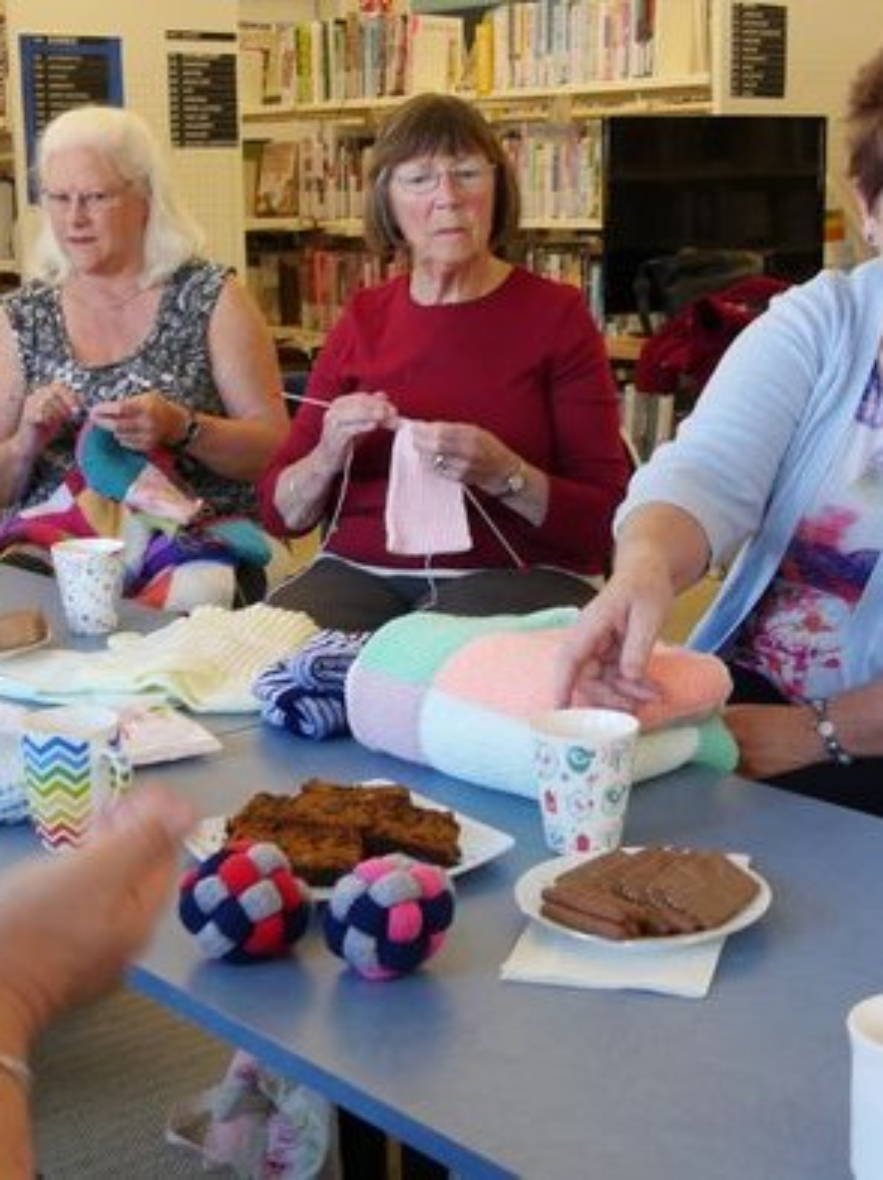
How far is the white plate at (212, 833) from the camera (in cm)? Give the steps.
Edges: (198, 823), (514, 843)
Actual size ≈ 25.5 cm
Size in pixels = √((514 − 198)² + (843 − 823)²) = 317 px
Focal length ≈ 1810 px
Distance = focal length × actual size ÷ size in pixels = 1810 × 25.5 ÷ 317 = 145.6 cm
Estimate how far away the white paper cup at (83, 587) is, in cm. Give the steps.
Edges: (87, 537), (87, 636)
Actual size ≈ 11.9 cm
Size in pixels = 636 − 537 = 99 px
Distance = focal length × actual size ÷ size in pixels = 1810 × 11.9 ÷ 99 = 217.6 cm
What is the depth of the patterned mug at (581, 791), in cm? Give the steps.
Edges: (587, 707), (587, 856)
Actual size ≈ 11.7 cm
Size in pixels = 856 − 707 = 149 px
Distance = focal length × actual size ÷ size in pixels = 1810 × 11.7 ÷ 149 = 142.1 cm
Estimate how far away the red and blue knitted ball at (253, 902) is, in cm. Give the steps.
Edges: (176, 905), (312, 905)
Actual size ≈ 9.4 cm
Size in pixels = 312 − 176 = 136 px
Distance = focal length × actual size ÷ size in pixels = 1810 × 9.4 ÷ 136 = 125.1 cm
